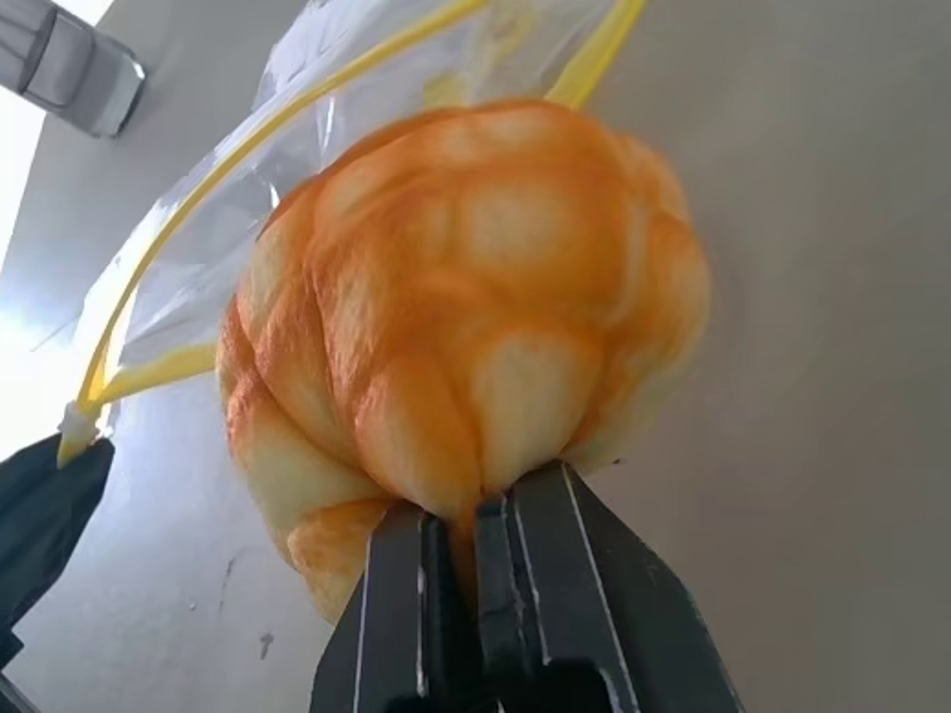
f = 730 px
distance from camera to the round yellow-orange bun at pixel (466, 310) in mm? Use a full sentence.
The distance between the camera and the round yellow-orange bun at pixel (466, 310) comes out to 76 millimetres.

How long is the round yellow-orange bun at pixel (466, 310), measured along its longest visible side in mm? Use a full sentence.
The object referred to as the round yellow-orange bun at pixel (466, 310) is roughly 70 millimetres long.

